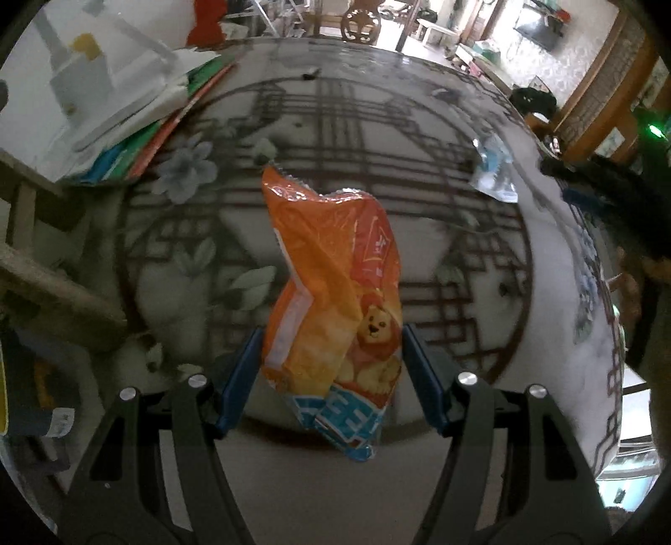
d_depth(pixel column 477, row 81, pixel column 294, row 346) = 14.0 inches.
d_depth(pixel column 443, row 90, pixel column 166, row 183) = 6.7 inches.
d_depth(pixel column 262, row 56, pixel column 187, row 245) = 6.3 inches.
pixel column 469, row 285 camera distance = 7.8 inches.
Euclidean pixel column 443, row 90–pixel column 166, row 183 = 18.5 inches.
pixel column 187, row 245 / pixel column 469, row 285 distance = 9.1 inches.
